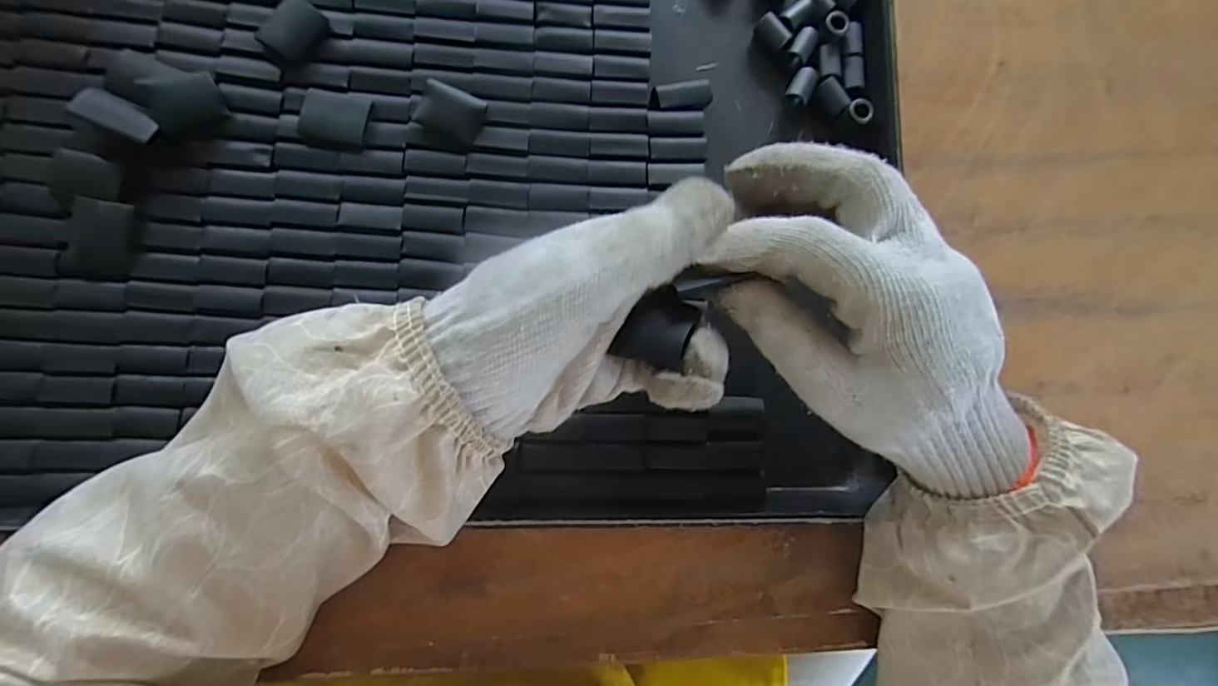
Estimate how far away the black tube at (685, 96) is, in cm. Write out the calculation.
Endpoints: (650, 101), (712, 92)
Physical span ≈ 3.5 cm
Apparent span = √((712 - 650)² + (101 - 92)²) = 63 px
Focal length ≈ 520 px
Depth = focal length · physical span / apparent span = 520 · 3.5 / 63 = 28.9 cm
